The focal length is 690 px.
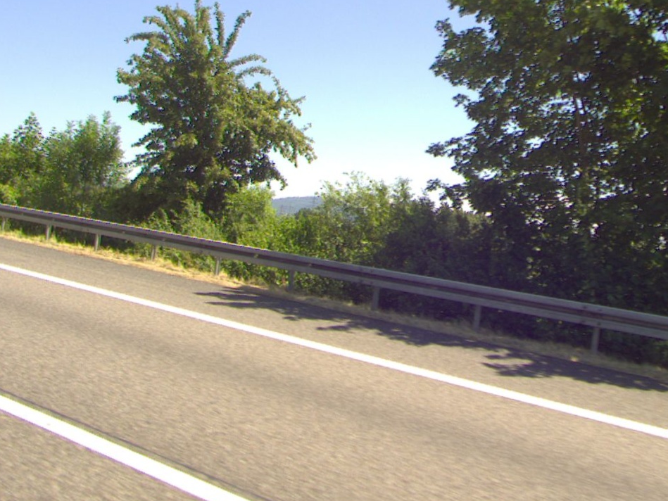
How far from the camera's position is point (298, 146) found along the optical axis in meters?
21.6

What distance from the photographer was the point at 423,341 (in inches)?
380

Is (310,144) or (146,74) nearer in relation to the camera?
(146,74)

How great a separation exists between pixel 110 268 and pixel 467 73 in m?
7.84

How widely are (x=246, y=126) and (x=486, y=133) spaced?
8745mm

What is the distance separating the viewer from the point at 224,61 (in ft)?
66.5

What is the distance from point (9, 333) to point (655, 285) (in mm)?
9508

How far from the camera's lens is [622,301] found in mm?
11128

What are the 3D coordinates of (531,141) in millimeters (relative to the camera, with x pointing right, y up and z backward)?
(4124, 2172, -14012)

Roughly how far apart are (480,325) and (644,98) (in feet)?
19.8

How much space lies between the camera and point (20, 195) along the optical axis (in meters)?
21.3

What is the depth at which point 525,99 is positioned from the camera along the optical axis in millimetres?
13720

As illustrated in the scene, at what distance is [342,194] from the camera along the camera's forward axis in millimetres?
16770

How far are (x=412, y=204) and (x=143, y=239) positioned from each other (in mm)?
6051

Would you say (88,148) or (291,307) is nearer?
(291,307)

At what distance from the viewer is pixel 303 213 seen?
682 inches

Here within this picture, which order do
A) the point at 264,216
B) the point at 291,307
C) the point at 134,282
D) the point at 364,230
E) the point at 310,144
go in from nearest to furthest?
the point at 291,307, the point at 134,282, the point at 364,230, the point at 264,216, the point at 310,144

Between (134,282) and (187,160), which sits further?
(187,160)

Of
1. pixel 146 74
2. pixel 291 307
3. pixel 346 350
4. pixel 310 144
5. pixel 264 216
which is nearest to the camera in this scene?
pixel 346 350

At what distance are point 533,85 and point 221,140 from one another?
377 inches

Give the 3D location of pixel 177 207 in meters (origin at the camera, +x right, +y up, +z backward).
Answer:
(-4.22, 1.14, -19.80)

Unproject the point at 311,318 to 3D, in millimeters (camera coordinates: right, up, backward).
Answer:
(-313, -985, -10653)

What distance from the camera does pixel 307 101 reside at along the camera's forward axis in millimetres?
21734
